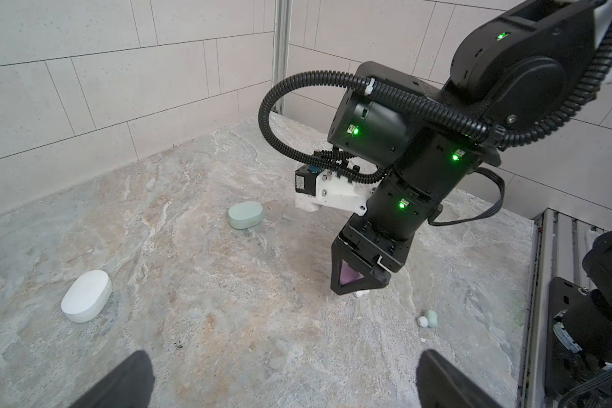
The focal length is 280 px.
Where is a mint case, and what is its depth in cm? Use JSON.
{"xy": [246, 215], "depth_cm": 45.9}
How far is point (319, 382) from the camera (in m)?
0.29
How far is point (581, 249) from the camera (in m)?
0.48
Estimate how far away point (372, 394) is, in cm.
28.6
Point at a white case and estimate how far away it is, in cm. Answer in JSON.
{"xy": [85, 296], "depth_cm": 32.2}
